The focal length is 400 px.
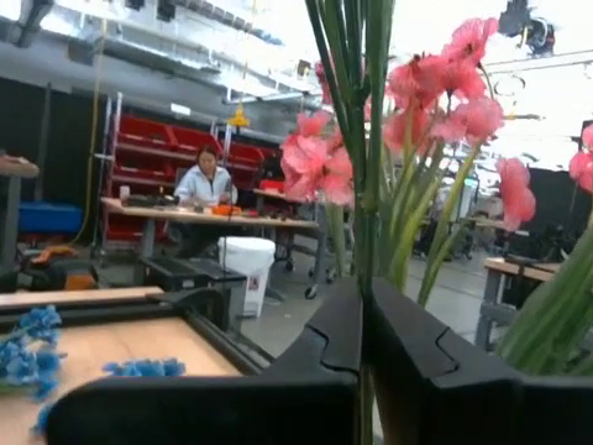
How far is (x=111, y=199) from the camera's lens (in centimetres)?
323.3

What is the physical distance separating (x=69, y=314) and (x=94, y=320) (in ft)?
0.12

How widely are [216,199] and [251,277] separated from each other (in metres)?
0.98

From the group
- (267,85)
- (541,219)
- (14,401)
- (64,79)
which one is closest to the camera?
(14,401)

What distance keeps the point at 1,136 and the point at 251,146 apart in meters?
2.46

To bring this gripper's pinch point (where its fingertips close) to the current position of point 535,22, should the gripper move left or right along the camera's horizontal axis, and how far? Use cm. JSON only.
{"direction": "right", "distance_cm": 224.4}

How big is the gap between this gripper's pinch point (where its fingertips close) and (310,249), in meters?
4.30

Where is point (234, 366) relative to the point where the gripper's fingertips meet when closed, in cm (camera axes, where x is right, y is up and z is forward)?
(-10.8, -18.9, 47.5)

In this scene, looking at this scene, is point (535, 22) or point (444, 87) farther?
point (535, 22)

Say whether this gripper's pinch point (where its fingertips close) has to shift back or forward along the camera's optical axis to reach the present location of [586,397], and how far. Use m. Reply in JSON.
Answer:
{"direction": "back", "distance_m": 0.075}

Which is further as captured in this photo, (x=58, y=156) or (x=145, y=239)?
(x=58, y=156)

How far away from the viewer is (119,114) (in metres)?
4.10

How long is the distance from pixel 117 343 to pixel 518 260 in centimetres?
247.0

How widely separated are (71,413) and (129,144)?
445.1cm

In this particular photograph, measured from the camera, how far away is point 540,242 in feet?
8.28

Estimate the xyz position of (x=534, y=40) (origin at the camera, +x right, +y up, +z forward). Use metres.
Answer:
(2.249, 1.724, 3.591)

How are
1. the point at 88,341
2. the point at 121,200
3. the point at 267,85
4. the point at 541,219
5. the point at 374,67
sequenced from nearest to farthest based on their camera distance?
the point at 374,67 → the point at 88,341 → the point at 541,219 → the point at 121,200 → the point at 267,85

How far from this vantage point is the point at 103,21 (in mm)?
4443

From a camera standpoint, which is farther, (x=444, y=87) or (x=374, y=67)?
(x=444, y=87)

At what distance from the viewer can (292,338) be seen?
2910 mm

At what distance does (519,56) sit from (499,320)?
8.658 feet

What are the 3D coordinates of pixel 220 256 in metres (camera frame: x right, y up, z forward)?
(-0.566, -0.258, 3.074)

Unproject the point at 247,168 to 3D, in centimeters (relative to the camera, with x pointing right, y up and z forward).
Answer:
(-57.7, 64.8, 489.9)

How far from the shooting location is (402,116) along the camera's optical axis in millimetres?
195

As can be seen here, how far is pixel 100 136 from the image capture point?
4.19 m

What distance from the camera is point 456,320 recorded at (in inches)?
134.70

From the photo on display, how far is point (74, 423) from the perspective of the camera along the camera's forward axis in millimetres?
37
